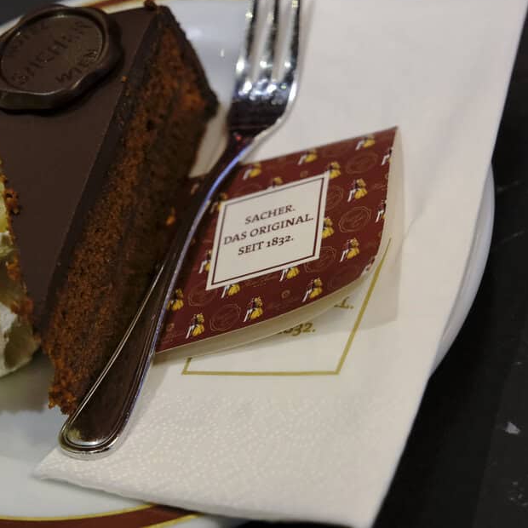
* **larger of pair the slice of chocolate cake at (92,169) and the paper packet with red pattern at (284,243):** The slice of chocolate cake.
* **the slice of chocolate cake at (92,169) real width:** 0.06 m.
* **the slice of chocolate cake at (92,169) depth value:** 0.31 m.
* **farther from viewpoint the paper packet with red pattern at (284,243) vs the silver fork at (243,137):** The silver fork.
